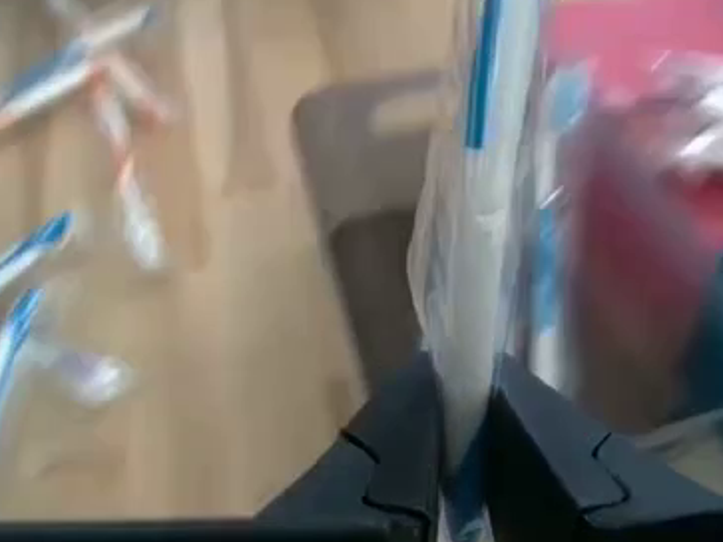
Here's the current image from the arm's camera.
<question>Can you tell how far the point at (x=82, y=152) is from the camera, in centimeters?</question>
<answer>about 40.0 centimeters</answer>
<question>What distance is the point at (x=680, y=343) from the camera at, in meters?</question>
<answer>about 0.270 meters</answer>
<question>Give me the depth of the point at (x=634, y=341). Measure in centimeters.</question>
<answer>about 29.8 centimeters</answer>
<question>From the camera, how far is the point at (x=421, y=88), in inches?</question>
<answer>about 12.6 inches</answer>
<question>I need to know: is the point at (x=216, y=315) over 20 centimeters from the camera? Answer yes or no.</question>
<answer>yes</answer>
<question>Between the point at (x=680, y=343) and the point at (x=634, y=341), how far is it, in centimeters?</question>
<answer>about 2.9 centimeters</answer>
